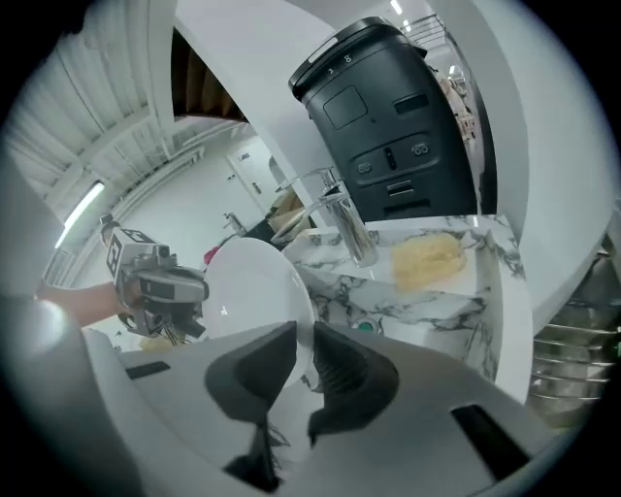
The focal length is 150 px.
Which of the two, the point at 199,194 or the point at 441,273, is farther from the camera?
the point at 199,194

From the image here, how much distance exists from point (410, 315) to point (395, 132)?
0.56 m

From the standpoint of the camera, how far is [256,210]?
3.22m

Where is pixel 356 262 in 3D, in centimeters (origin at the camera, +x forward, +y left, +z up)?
(25.6, -9.1, -2.4)

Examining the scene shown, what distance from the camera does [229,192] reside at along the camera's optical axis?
9.294 ft

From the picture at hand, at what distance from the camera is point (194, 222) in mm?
2469

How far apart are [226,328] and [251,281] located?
0.234 ft

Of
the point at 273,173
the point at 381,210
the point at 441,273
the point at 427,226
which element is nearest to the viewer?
the point at 441,273

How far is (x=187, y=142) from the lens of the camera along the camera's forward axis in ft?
5.52

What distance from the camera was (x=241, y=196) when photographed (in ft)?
9.79

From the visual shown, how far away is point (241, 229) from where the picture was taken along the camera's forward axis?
1.21 metres

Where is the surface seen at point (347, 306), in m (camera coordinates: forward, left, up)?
(0.350, -0.106, -0.145)

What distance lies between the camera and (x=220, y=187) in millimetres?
2712

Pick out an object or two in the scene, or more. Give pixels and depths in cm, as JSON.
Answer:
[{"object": "faucet", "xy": [348, 224], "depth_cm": 21.4}, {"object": "yellow sponge", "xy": [427, 259], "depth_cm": 15.5}, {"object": "white plate", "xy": [255, 286], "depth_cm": 14.1}]

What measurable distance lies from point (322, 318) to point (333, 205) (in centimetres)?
29.1

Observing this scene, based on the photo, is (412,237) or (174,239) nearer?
(412,237)

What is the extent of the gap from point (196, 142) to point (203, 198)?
1.09 m

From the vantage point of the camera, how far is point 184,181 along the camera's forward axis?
2272mm
